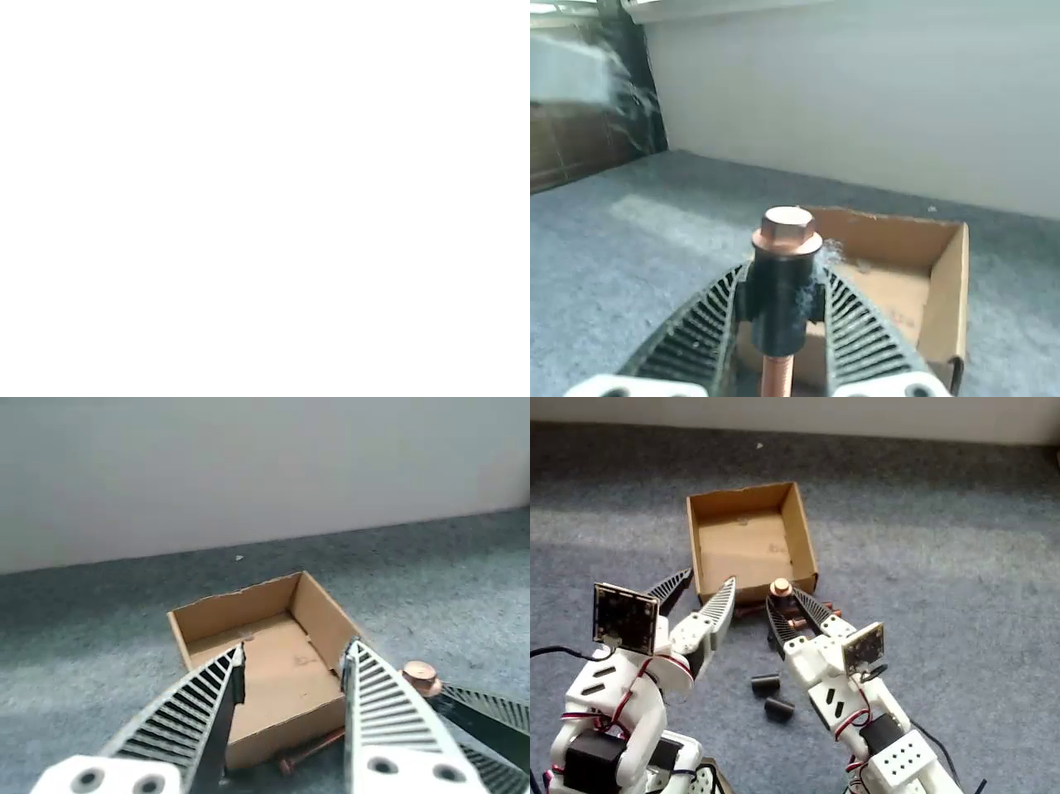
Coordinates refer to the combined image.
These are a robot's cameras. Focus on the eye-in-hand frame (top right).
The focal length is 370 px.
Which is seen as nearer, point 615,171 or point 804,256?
point 804,256

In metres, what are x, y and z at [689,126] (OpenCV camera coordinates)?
(-0.217, -0.135, 0.703)

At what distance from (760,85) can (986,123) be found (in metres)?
0.321

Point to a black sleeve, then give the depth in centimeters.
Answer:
(782, 306), 11.2 centimeters

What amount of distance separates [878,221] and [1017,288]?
0.123 metres

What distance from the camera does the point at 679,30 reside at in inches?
24.52

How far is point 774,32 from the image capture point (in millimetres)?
519

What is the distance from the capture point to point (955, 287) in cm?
24.5

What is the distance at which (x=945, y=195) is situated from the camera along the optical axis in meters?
0.462

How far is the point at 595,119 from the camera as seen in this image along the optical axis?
68.0cm

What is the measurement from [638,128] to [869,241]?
1.911ft

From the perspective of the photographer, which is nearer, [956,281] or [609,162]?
[956,281]

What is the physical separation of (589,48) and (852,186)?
51.5 cm

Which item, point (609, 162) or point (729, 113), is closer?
point (729, 113)

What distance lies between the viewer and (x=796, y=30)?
497mm

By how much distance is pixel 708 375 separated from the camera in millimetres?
79

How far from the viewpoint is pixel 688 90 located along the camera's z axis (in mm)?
667

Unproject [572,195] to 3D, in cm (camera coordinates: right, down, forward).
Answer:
(-35.6, -0.5, 57.4)
